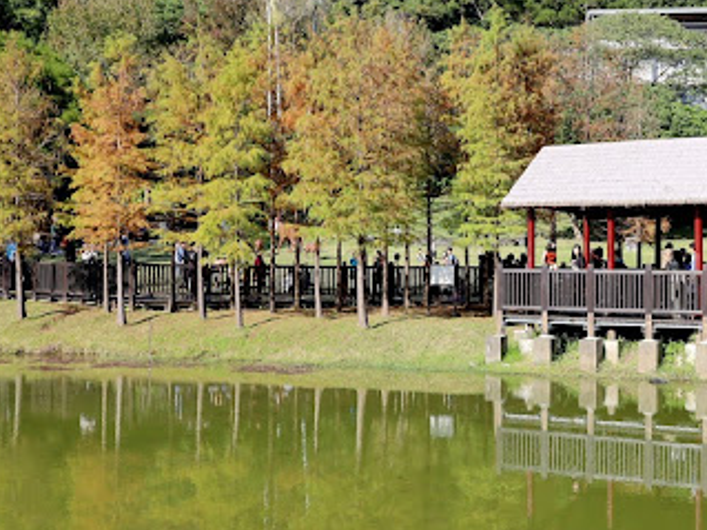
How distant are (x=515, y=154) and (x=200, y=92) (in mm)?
9378

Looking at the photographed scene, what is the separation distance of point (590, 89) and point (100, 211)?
24.9 meters

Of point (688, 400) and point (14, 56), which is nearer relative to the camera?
point (688, 400)

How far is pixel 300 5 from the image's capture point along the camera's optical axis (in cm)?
6632

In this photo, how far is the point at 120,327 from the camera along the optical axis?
105 ft

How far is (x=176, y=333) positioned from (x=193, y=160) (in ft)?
16.4

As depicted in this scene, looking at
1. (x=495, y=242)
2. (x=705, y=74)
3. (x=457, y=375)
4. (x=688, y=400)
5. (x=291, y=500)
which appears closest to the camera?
(x=291, y=500)

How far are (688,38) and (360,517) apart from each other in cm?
6241

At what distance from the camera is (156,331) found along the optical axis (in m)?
31.3

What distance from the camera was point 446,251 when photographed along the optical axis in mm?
45375

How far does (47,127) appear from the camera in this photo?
38313 millimetres

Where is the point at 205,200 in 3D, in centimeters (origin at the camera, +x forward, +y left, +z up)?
(2956, 405, 178)

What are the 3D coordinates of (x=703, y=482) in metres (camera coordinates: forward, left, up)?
(15.23, -5.23, -3.26)

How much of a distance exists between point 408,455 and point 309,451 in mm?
1748

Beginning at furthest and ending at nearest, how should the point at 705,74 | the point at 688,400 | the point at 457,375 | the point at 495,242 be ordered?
the point at 705,74 > the point at 495,242 > the point at 457,375 > the point at 688,400

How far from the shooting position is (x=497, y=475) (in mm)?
15972

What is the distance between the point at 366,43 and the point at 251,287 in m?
8.61

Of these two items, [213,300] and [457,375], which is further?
[213,300]

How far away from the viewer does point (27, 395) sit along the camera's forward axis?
81.3 ft

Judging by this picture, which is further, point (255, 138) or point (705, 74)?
point (705, 74)

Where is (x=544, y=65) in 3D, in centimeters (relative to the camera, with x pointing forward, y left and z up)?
(3191, -590, 619)

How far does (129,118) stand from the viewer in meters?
31.7

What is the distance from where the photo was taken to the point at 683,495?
14522 mm
